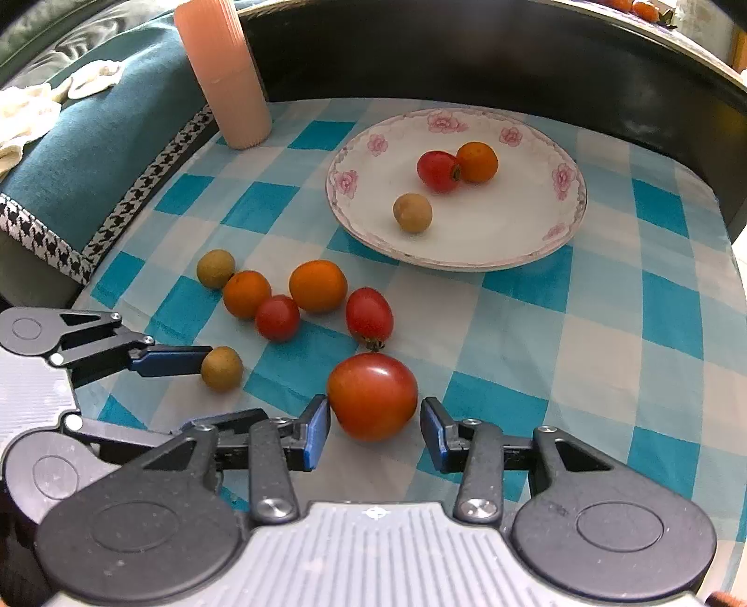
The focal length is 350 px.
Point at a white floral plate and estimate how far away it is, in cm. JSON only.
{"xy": [512, 220], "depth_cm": 21.9}
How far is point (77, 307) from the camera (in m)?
0.26
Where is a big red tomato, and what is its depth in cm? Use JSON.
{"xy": [372, 391], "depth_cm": 13.3}
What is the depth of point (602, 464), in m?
0.07
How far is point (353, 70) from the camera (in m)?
0.31
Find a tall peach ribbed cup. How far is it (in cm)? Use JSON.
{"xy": [211, 55], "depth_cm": 22.3}
